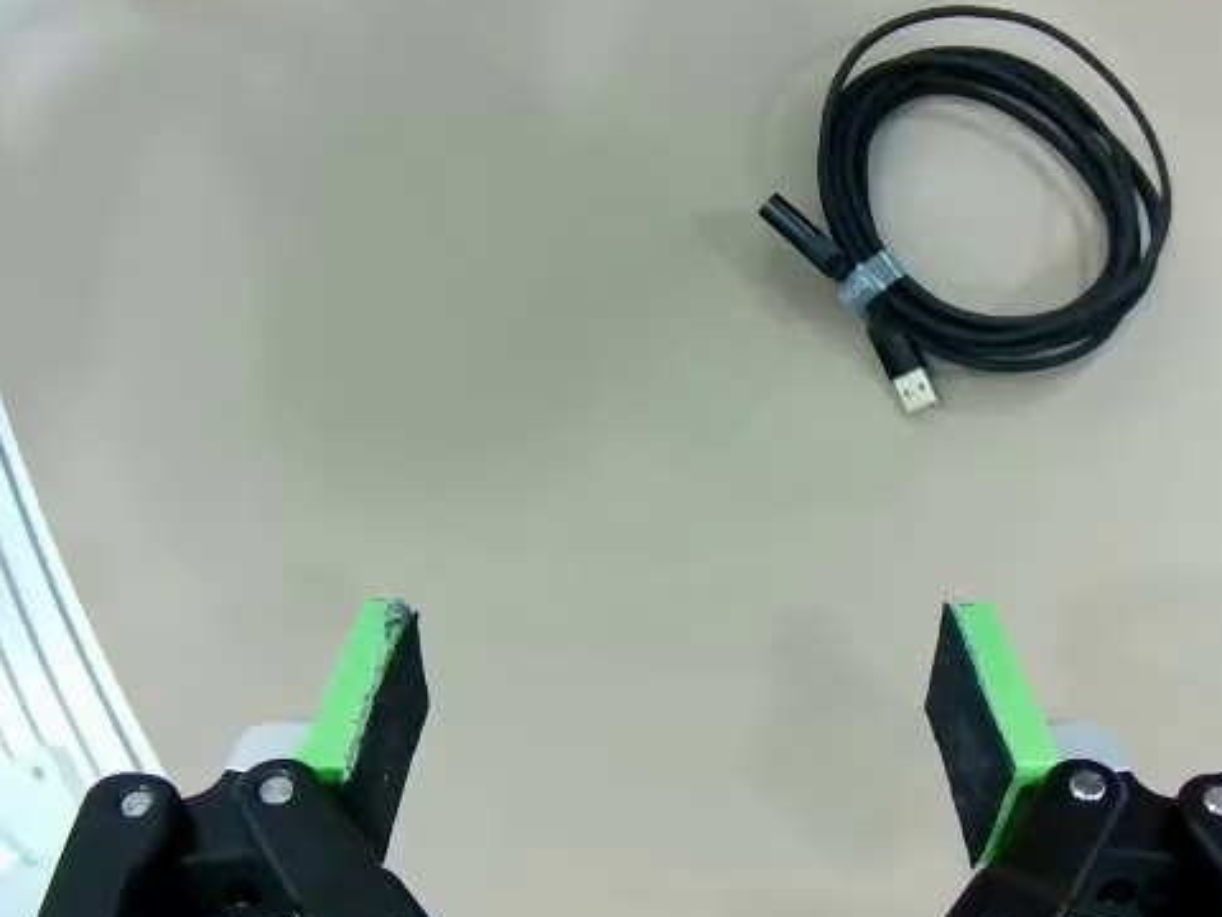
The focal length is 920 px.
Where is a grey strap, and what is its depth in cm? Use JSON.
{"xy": [879, 271], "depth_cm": 29.2}
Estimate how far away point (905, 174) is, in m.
0.328
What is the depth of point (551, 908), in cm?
27.3
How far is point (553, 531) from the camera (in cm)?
30.3
